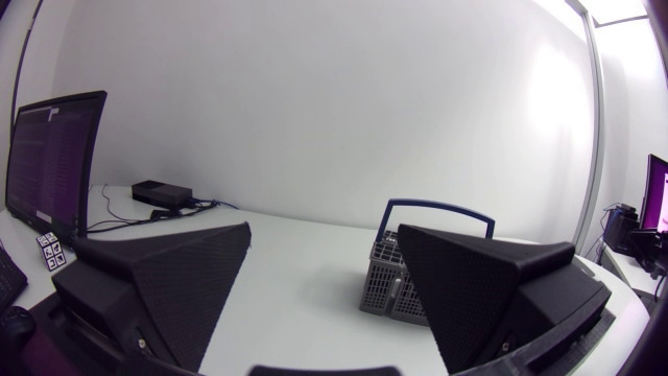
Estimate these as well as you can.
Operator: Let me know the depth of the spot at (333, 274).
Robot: That's 50.6 cm.
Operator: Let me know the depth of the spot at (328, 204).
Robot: That's 81.9 cm.
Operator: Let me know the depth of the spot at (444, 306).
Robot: That's 6.2 cm.
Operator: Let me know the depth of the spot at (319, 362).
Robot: That's 25.5 cm.
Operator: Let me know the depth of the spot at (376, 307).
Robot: That's 37.1 cm.
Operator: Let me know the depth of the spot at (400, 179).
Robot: That's 78.8 cm.
